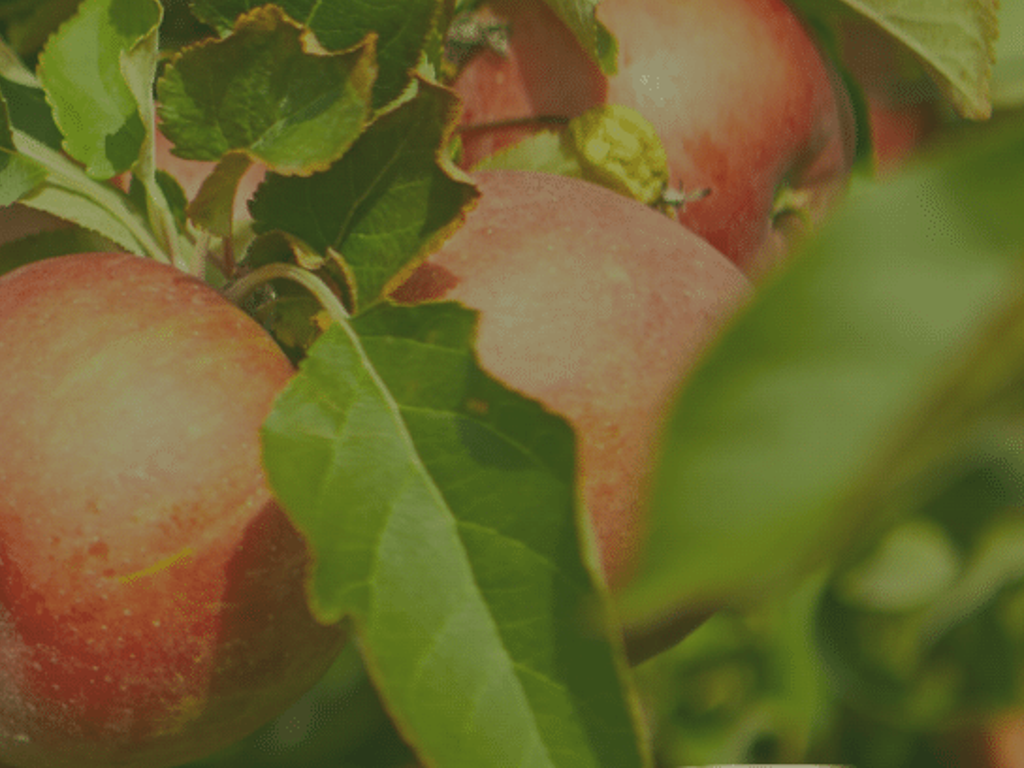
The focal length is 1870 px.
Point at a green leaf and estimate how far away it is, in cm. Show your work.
Position in the image: (377, 194)
Opposite edges: (307, 243), (456, 119)
Span in the image = sqrt((456 - 307)**2 + (243 - 119)**2) = 194 px
Physical span ~ 3.1 cm
Distance = focal length * physical span / span in the image = 1870 * 3.1 / 194 = 29.9 cm
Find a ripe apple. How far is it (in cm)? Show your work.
Position in the image: (586, 322)
Opposite edges: (522, 172), (627, 571)
Span in the image = sqrt((627 - 522)**2 + (571 - 172)**2) = 413 px
Physical span ~ 6.5 cm
Distance = focal length * physical span / span in the image = 1870 * 6.5 / 413 = 29.4 cm
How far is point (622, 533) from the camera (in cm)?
29.3
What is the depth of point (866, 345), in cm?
17.5
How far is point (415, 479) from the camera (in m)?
0.270
